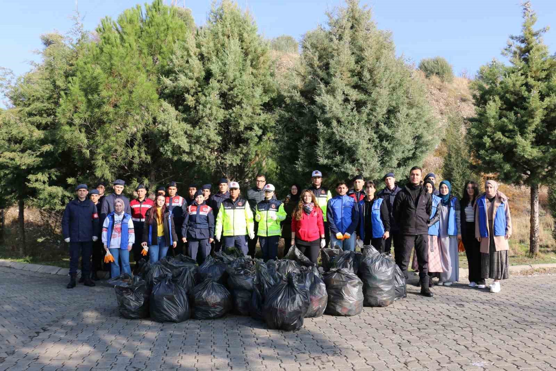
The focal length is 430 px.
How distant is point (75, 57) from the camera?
1282cm

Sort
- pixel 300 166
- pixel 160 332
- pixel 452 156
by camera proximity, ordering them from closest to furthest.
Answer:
pixel 160 332, pixel 300 166, pixel 452 156

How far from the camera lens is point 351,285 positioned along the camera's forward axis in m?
6.37

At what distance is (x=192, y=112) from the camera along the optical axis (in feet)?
36.9

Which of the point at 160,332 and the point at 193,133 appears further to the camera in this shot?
the point at 193,133

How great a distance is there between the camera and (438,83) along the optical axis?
33656 millimetres

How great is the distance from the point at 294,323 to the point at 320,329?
1.36 ft

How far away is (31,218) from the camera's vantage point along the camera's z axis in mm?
21156

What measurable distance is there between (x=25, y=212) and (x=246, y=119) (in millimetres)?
18011

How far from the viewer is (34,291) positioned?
880 cm

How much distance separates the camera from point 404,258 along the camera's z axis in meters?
7.63

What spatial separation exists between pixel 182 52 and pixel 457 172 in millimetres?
13279

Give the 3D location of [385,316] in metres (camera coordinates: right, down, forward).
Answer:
(1.58, 1.92, 6.32)

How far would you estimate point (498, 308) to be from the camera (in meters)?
6.63

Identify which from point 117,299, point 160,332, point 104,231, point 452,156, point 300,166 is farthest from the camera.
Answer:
point 452,156

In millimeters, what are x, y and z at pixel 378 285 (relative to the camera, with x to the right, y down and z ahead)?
(1579, 1579, 6758)

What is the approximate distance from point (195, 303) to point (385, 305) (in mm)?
2980

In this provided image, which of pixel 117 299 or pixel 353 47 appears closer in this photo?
pixel 117 299

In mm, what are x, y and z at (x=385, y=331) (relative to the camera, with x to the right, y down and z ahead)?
(1407, 1897, 5598)

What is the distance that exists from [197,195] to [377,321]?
4529mm

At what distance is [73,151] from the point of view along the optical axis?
11.4m

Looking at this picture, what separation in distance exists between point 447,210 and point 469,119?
4.68 m

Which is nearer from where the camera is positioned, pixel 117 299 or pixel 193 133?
pixel 117 299
